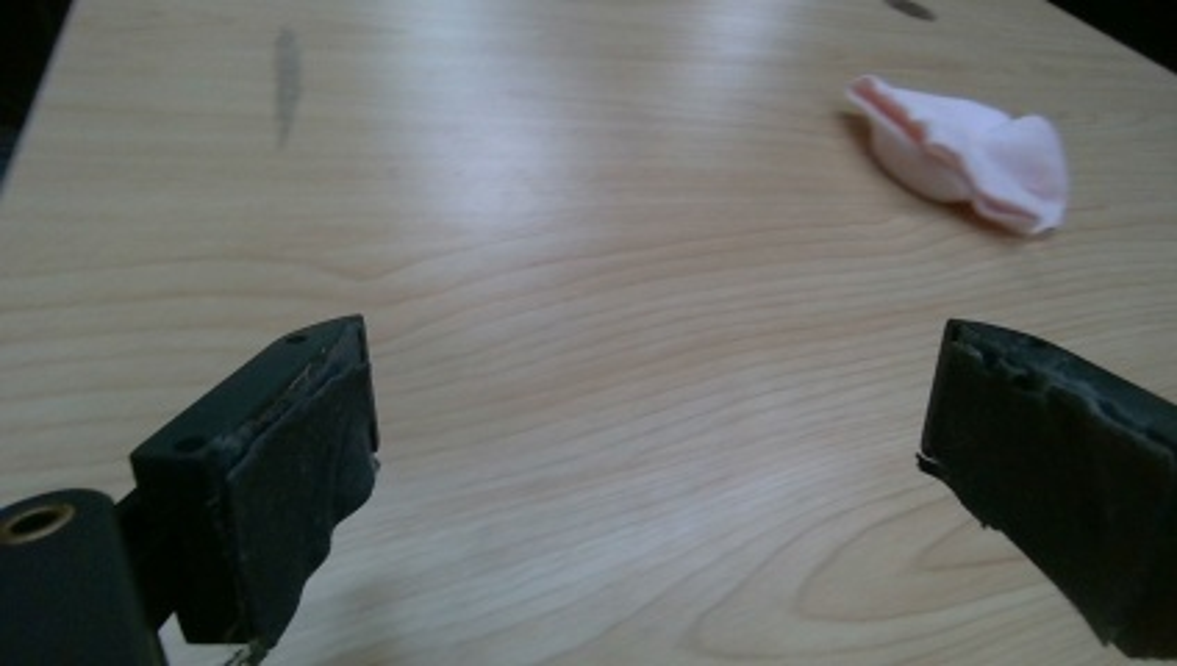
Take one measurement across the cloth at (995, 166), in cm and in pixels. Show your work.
Actual span ≈ 10.0 cm
Edge pixels: (873, 136), (1067, 184)
Apparent span = √((1067 - 873)² + (184 - 136)²) = 200 px
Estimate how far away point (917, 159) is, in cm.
27.2
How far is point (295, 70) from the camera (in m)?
0.24
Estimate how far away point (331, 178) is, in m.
0.20
